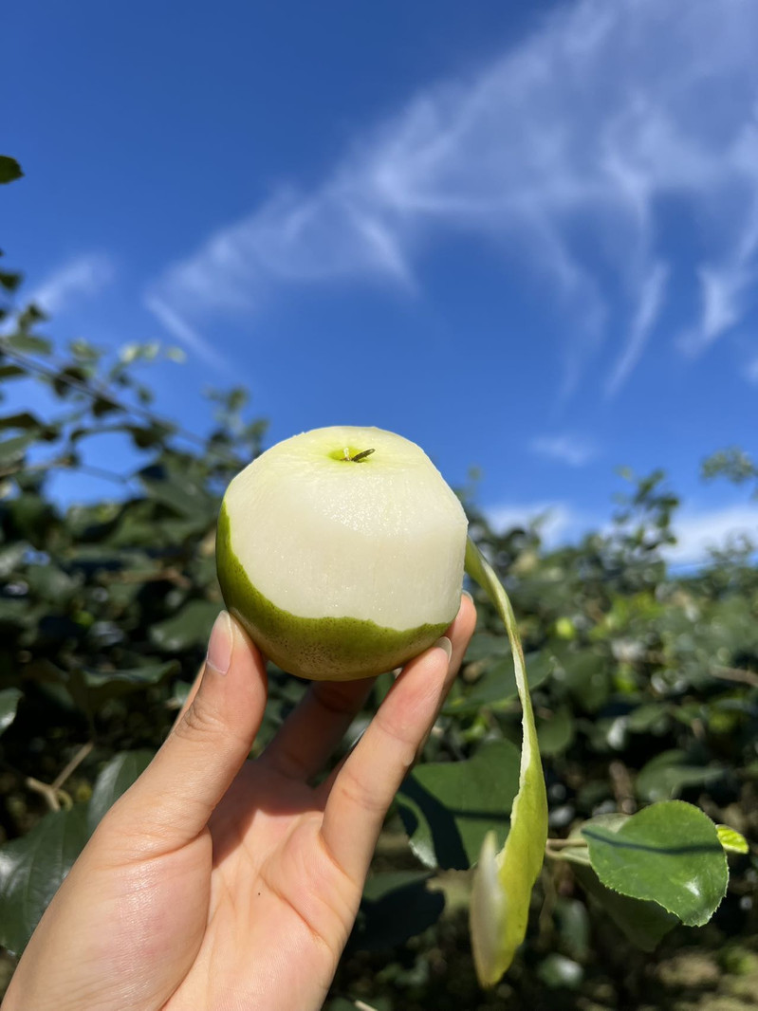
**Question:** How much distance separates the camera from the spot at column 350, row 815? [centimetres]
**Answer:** 33.7 cm

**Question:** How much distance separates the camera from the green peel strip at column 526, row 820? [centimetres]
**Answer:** 26.5 cm

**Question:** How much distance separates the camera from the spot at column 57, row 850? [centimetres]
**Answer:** 36.2 cm

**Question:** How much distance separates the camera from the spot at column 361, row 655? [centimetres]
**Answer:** 32.6 cm

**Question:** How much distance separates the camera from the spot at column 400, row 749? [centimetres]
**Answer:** 32.7 cm

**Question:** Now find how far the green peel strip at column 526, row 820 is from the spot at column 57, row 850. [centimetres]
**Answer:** 18.2 cm

